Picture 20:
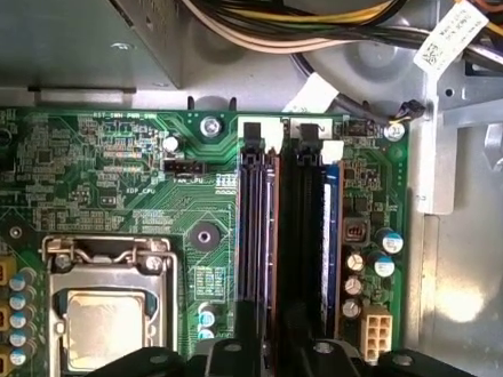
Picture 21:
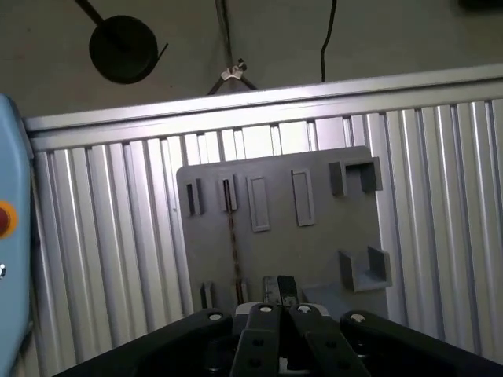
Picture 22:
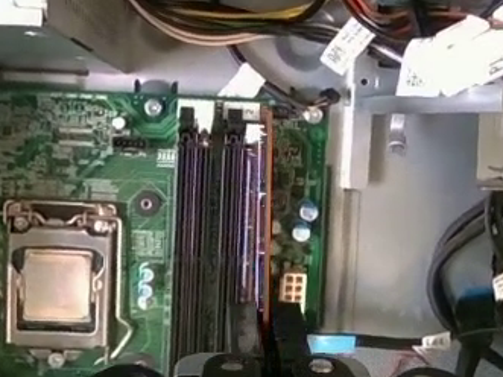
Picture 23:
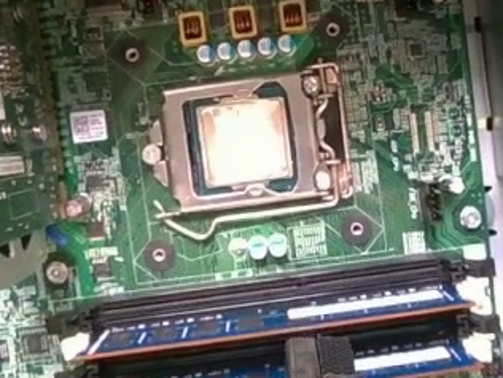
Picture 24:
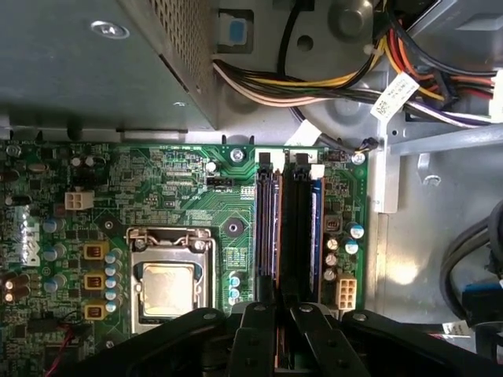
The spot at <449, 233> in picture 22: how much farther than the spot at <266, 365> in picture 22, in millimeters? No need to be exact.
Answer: Approximately 158 millimetres.
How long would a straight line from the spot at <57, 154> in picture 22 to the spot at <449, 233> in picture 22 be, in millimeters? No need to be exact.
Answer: Best guess: 189 millimetres.
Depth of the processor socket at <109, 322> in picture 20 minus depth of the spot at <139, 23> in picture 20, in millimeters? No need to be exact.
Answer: 77 millimetres more distance.
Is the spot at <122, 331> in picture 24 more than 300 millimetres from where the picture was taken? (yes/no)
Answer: No.
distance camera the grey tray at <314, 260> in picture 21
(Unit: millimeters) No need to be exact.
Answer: Close to 329 millimetres.
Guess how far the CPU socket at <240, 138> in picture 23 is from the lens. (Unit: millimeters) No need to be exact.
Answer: It's about 230 millimetres away.
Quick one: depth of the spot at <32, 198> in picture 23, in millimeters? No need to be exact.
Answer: Looks like 201 millimetres.
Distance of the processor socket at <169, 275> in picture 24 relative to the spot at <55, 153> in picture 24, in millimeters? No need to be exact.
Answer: 99 millimetres
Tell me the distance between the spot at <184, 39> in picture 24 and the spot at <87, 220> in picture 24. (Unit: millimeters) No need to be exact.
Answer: ~137 millimetres
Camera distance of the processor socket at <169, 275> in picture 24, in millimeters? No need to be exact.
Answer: That's 184 millimetres.
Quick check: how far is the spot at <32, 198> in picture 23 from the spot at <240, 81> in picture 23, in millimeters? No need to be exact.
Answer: 84 millimetres or so.
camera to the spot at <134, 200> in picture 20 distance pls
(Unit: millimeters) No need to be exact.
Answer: 176 millimetres, roughly.
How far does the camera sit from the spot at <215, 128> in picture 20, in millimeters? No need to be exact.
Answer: The spot at <215, 128> in picture 20 sits about 174 millimetres away.
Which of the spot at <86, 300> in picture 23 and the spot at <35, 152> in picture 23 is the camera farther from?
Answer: Looks like the spot at <86, 300> in picture 23.
